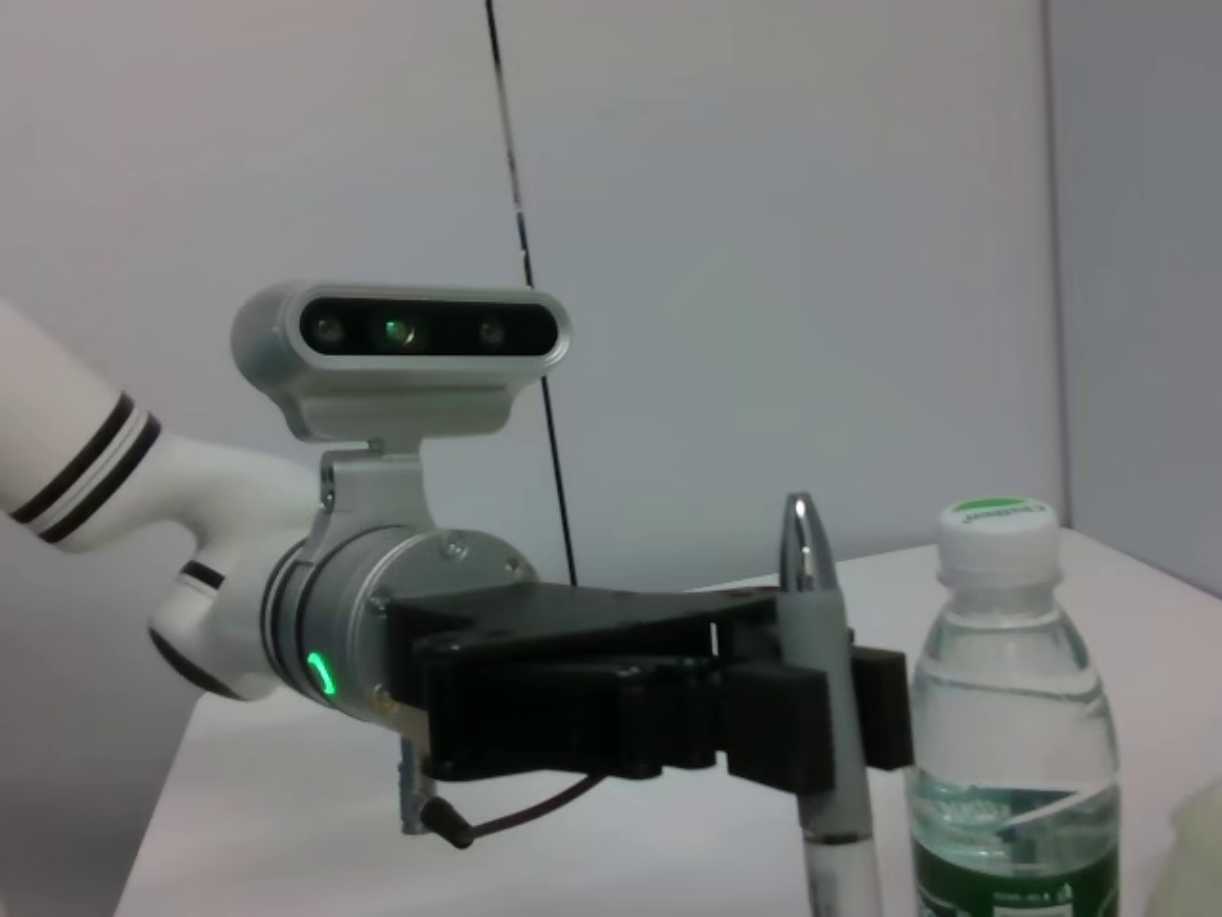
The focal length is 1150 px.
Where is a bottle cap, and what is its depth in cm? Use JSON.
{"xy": [999, 543], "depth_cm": 30.7}
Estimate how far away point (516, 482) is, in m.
0.793
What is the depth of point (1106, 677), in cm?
59.3
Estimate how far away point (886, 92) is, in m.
0.743
